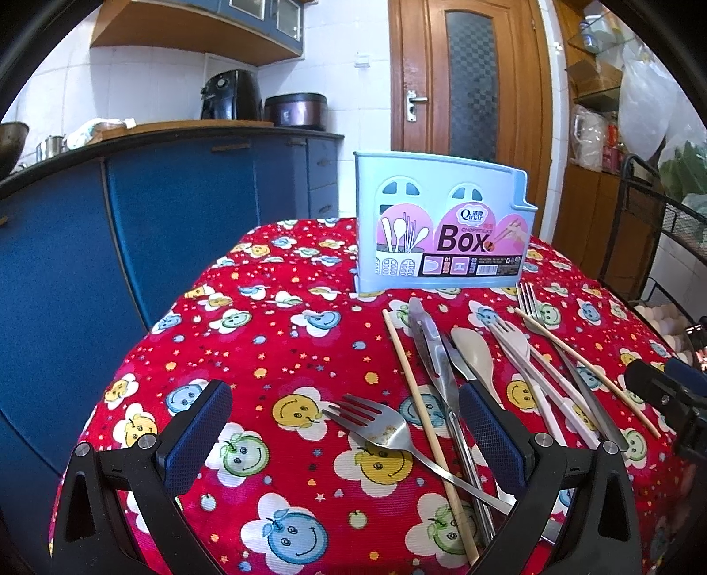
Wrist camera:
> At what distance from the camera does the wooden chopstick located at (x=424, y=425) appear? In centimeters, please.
Around 13.4 cm.
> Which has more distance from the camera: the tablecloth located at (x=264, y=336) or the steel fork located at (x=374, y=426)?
The tablecloth.
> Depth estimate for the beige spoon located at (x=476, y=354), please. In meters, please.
Around 0.174 m.
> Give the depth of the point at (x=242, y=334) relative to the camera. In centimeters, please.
Around 20.1 cm.
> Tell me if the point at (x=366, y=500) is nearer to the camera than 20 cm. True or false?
True.
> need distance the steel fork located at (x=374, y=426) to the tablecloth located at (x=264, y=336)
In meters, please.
Around 0.112 m.
